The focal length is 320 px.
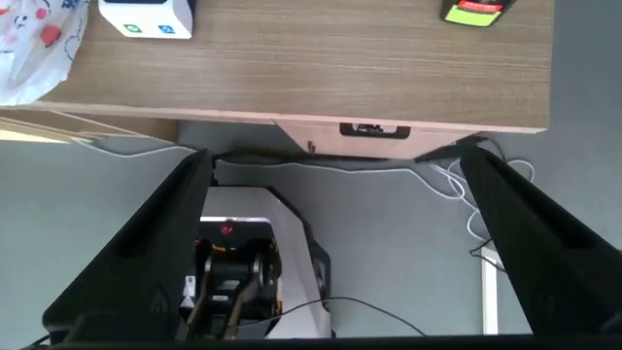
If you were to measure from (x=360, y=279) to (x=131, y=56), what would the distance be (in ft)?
3.10

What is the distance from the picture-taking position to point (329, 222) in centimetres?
111.8

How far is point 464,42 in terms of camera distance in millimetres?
381

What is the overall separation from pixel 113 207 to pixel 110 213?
2.4 centimetres

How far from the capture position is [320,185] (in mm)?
1126

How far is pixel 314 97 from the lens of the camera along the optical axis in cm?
39.4

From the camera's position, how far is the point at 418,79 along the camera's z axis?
384 millimetres

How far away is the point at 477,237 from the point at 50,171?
155.5cm

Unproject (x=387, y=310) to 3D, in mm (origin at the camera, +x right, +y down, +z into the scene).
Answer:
(261, 464, 1083)

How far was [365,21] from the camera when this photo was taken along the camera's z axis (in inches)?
15.52

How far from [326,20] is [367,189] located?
776 mm

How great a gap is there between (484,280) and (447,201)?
283 millimetres

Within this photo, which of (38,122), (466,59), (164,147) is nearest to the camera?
(466,59)

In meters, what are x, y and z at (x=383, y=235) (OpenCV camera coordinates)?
(0.251, 0.213, 1.102)

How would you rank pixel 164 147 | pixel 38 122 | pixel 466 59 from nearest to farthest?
pixel 466 59, pixel 38 122, pixel 164 147

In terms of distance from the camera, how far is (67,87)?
426 mm

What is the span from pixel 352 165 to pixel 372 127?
679mm

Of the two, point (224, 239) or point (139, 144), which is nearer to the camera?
point (224, 239)

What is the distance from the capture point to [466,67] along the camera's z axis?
37.9 cm

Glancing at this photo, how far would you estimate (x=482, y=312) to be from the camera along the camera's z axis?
1.06 metres

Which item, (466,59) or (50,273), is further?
(50,273)

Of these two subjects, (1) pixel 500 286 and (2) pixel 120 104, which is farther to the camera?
(1) pixel 500 286

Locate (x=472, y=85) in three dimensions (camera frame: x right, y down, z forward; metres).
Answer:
(0.192, -0.105, 0.378)
